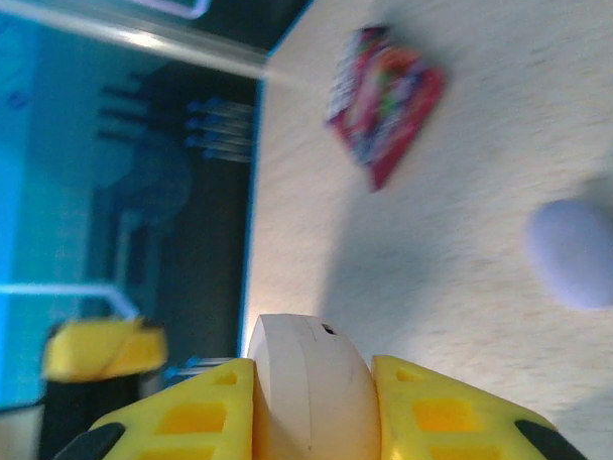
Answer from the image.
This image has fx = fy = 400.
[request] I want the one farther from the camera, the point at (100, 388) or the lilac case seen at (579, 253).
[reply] The point at (100, 388) is further.
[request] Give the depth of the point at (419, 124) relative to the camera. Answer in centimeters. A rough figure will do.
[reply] Somewhere near 34 centimeters.
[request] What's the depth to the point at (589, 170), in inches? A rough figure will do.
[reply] It's about 8 inches away.
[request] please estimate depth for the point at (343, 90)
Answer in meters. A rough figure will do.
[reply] The point at (343, 90) sits about 0.41 meters away.
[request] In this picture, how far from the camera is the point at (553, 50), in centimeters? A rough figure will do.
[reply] Its depth is about 24 centimeters.
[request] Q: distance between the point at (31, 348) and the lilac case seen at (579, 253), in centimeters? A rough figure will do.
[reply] They're about 81 centimeters apart.
